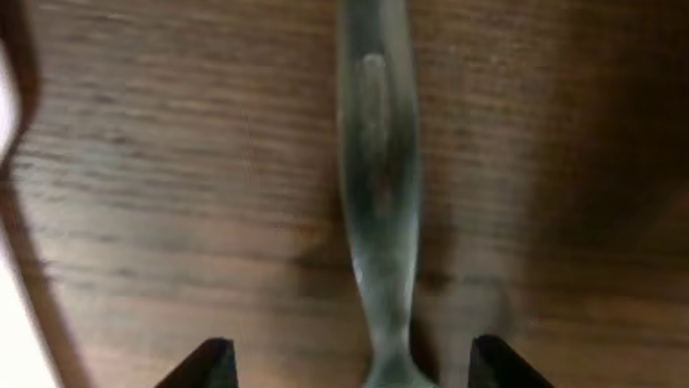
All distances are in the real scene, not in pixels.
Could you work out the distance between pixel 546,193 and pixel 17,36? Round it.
Roughly 9 centimetres.

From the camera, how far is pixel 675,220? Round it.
Roughly 10 centimetres.

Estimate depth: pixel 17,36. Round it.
Roughly 9 centimetres.

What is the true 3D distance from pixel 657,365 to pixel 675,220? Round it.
Roughly 3 centimetres.

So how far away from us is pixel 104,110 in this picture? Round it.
Roughly 10 centimetres.

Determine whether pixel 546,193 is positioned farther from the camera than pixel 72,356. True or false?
False.

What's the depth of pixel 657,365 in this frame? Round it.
Roughly 11 centimetres.

